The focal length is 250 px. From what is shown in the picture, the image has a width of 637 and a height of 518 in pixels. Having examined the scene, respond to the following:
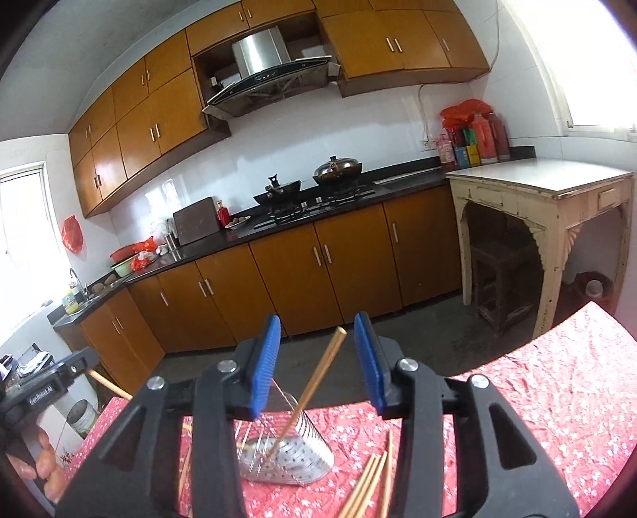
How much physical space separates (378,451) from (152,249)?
229.1 cm

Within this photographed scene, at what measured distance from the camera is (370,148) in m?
1.658

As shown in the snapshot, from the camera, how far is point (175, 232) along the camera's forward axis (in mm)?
1889

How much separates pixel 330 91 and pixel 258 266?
1374mm

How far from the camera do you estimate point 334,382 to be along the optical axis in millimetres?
1143

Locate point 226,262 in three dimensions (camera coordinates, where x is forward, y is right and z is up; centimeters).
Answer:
(137.9, -54.0, -1.5)

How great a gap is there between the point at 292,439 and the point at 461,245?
1.348 metres

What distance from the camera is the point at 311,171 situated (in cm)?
173.7

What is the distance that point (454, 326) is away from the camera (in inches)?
47.12

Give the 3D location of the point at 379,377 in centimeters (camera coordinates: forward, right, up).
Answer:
(7.3, 2.0, -3.9)

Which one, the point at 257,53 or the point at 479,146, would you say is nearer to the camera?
the point at 257,53

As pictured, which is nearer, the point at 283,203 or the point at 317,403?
the point at 317,403

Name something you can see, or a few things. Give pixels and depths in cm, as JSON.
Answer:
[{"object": "holder", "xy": [287, 450], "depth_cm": 19.5}]

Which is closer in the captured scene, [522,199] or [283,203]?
[522,199]

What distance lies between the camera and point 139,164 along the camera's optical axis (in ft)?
4.493

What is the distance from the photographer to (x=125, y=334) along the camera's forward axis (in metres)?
1.342

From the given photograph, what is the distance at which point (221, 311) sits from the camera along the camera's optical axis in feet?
4.948

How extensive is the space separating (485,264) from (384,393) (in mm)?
1308
